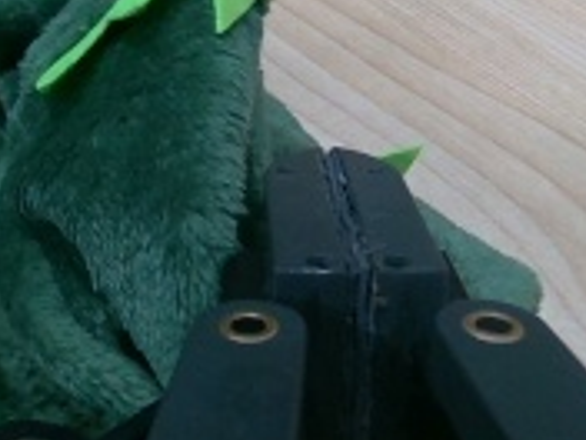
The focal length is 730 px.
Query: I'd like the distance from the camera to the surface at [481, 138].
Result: 20 centimetres
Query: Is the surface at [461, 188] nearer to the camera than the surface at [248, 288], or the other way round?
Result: the surface at [248, 288]
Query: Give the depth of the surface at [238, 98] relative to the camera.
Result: 11 centimetres
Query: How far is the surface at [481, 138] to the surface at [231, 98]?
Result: 11 centimetres
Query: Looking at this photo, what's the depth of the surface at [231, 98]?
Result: 11 centimetres
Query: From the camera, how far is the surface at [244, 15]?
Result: 12 centimetres
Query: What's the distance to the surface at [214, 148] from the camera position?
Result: 11 centimetres
